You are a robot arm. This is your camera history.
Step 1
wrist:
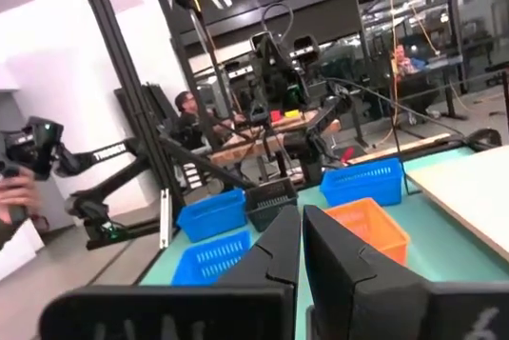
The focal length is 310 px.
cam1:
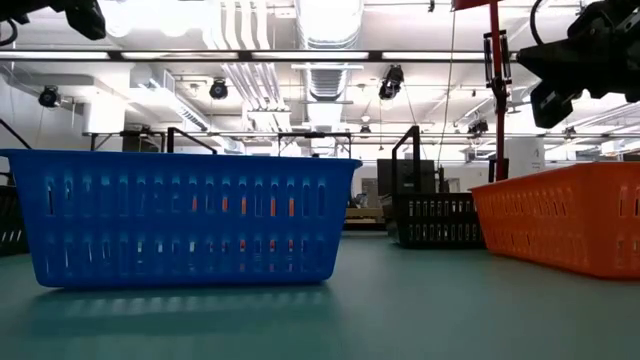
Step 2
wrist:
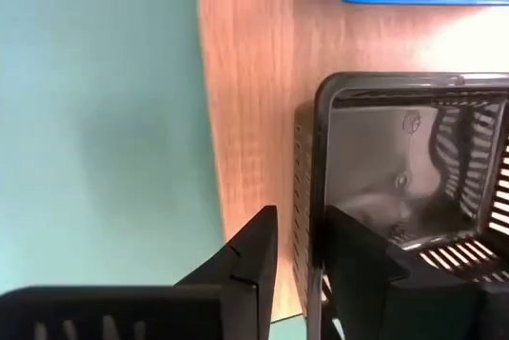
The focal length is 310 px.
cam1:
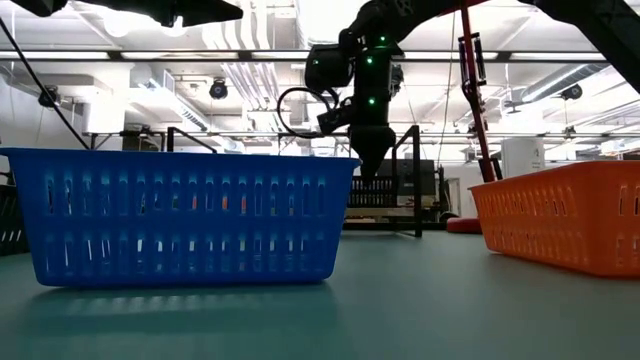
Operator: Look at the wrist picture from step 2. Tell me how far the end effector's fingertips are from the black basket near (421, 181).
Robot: roughly 0.101 m
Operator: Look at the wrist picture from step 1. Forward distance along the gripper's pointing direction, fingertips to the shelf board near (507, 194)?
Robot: roughly 0.265 m
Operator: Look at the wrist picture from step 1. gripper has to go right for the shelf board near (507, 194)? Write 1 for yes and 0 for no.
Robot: 1
